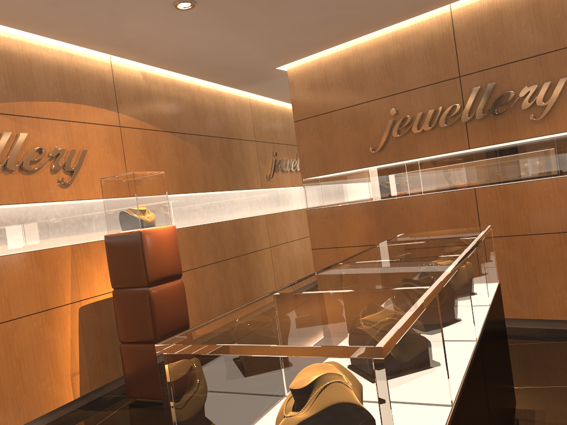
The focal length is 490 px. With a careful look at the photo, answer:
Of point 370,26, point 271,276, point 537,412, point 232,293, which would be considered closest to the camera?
point 537,412

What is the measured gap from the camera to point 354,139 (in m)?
5.83

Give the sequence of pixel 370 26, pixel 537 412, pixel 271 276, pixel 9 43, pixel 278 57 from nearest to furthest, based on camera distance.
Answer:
pixel 537 412, pixel 9 43, pixel 370 26, pixel 278 57, pixel 271 276

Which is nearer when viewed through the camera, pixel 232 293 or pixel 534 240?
pixel 534 240

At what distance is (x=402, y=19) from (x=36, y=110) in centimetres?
370

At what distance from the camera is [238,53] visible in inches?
218

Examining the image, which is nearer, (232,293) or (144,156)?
(144,156)

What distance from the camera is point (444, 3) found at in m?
4.88

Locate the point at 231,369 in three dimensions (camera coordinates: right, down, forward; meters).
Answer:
(-0.12, 0.37, 1.15)

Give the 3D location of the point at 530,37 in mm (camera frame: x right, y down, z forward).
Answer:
(2306, -1638, 4590)

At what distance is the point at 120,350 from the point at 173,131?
8.83 feet

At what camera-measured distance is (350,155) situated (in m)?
5.88

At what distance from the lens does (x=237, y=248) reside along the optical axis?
269 inches

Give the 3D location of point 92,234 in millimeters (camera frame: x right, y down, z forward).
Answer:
(-1820, 209, 4686)

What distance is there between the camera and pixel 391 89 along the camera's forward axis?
5.48 m

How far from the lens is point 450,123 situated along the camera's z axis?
5.06 meters

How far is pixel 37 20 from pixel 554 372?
4928mm

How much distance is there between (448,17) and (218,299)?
4.21 meters

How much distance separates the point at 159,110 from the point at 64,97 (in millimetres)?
1301

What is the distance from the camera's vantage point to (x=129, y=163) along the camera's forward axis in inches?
205

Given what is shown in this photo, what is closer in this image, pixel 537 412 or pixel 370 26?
pixel 537 412

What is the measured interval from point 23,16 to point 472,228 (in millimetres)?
3753

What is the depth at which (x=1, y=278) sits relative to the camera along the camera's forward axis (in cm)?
386
